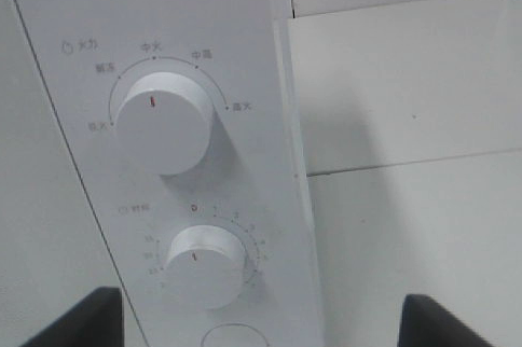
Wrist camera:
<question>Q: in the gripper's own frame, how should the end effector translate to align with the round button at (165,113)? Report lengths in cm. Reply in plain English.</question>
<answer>The horizontal and vertical correction to target the round button at (165,113) is 3.6 centimetres left and 2.6 centimetres up.</answer>
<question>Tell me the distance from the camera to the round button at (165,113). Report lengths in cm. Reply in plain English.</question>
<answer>The depth of the round button at (165,113) is 20.4 centimetres.</answer>
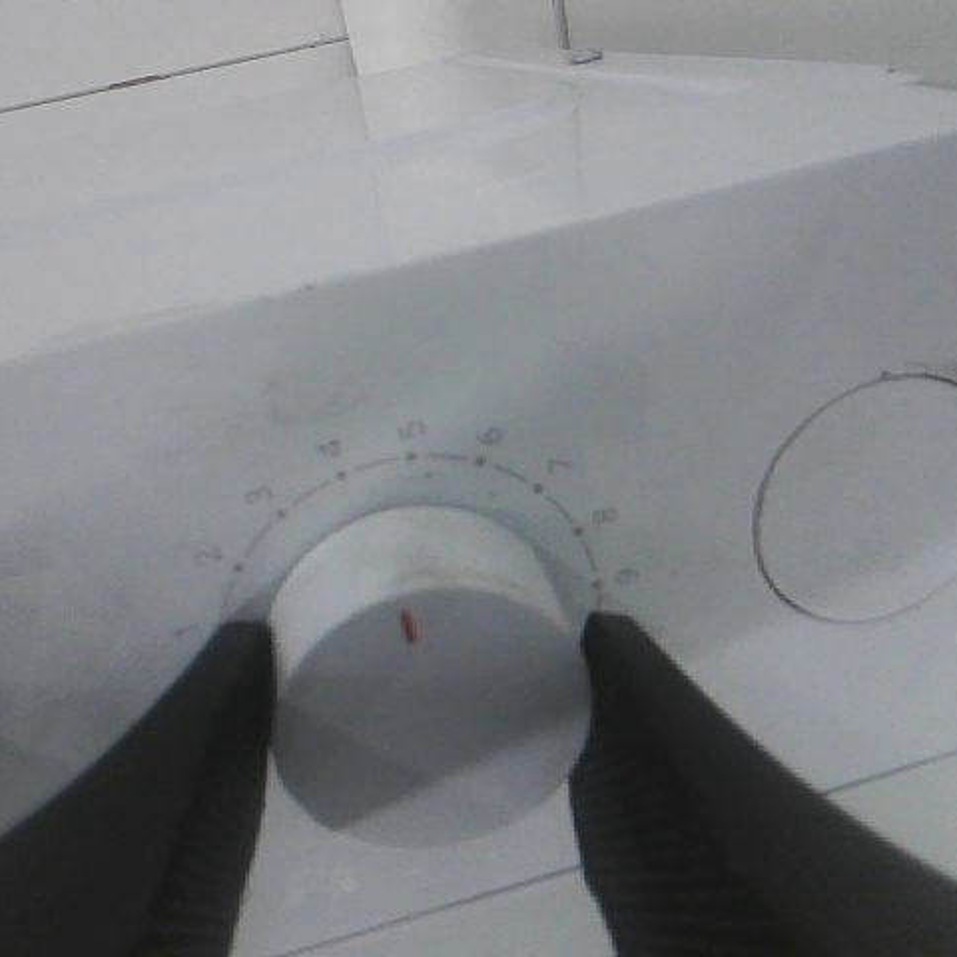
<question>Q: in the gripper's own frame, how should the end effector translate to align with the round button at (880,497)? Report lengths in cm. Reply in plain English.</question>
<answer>The horizontal and vertical correction to target the round button at (880,497) is 6.0 centimetres right and 1.9 centimetres up.</answer>
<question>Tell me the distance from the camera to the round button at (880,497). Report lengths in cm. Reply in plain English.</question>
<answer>The depth of the round button at (880,497) is 12.9 centimetres.</answer>
